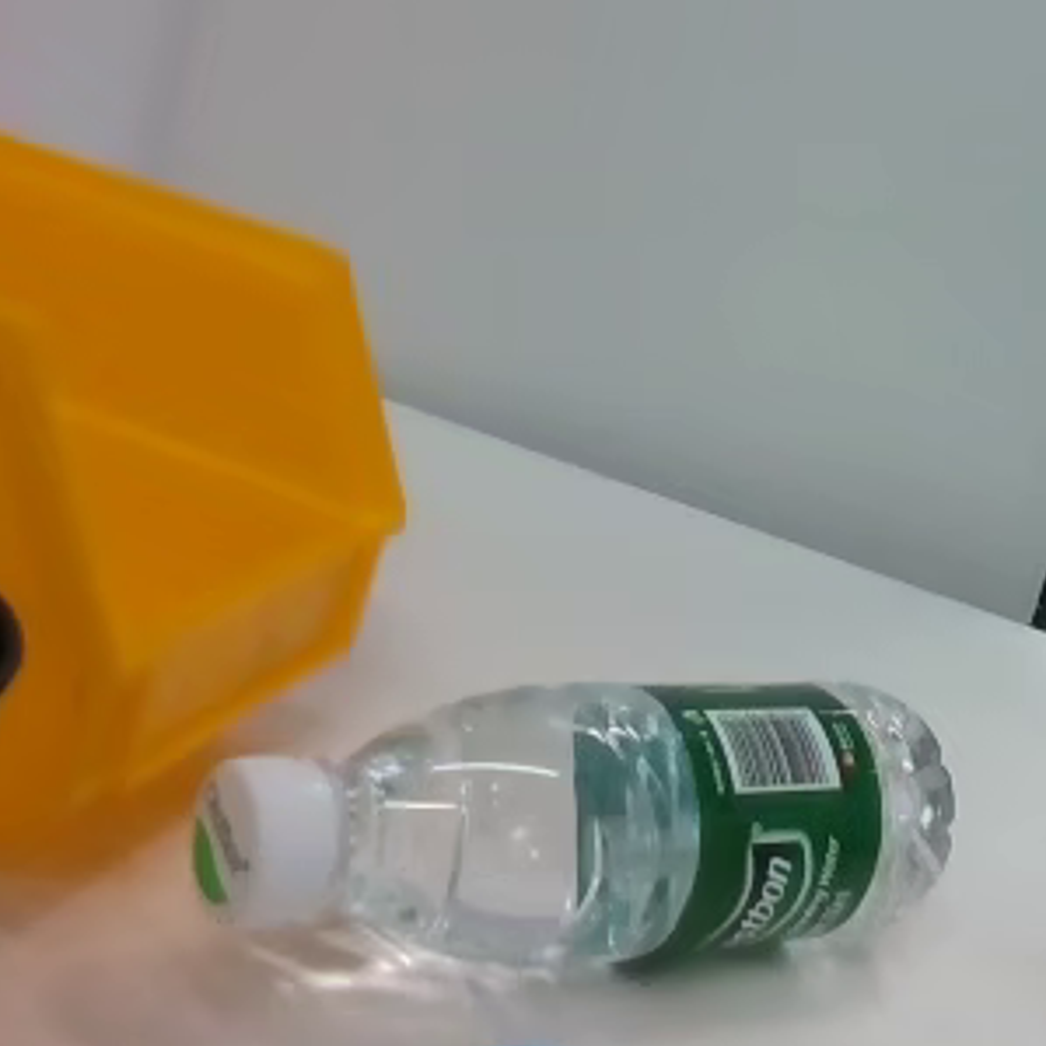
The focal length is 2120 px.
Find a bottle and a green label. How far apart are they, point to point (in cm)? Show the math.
Bottle: pixel (568, 827), depth ~ 44.3 cm
Green label: pixel (778, 750), depth ~ 47.6 cm
Difference in the image plane ~ 4.5 cm
Depth difference = 47.6 - 44.3 = 3.3 cm
Total distance = sqrt(difference in the image plane**2 + depth difference**2) = sqrt(4.5**2 + 3.3**2) = 5.6 cm
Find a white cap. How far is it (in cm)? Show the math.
Position in the image: (274, 816)
Edges: (269, 757), (269, 925)
Size in the image = 925 - 757 = 168 px
True size ~ 3.2 cm
Distance from the camera = focal length * true size / size in the image = 2120 * 3.2 / 168 = 40.4 cm
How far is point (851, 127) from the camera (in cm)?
84.6
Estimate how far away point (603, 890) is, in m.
0.446
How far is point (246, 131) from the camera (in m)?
0.880
